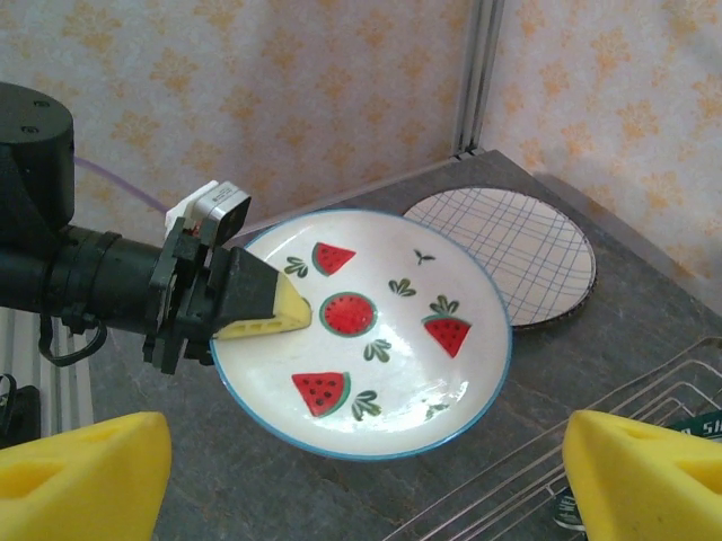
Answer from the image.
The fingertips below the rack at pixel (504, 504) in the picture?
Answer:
nope
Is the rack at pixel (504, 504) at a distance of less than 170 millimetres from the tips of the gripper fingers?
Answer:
nope
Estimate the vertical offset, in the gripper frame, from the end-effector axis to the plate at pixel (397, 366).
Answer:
down by 115 millimetres
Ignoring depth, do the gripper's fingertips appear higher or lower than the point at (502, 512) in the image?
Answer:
higher
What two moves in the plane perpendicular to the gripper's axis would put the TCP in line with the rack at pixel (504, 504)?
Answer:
right by 126 millimetres; down by 296 millimetres
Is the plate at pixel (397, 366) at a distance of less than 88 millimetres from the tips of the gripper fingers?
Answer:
nope
